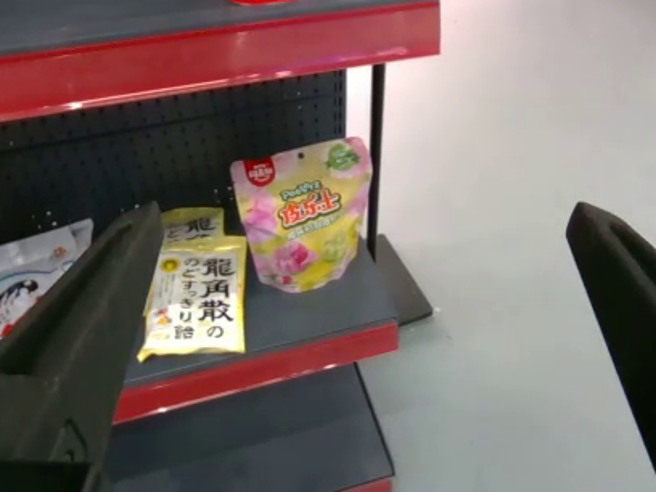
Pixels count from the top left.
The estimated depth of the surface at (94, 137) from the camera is 76.4 centimeters.
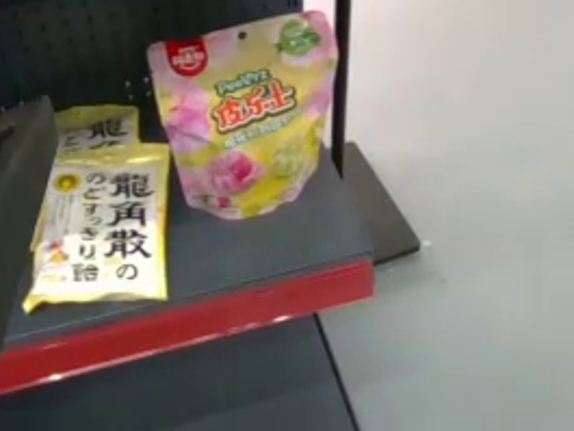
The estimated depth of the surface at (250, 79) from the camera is 65.3 centimeters.
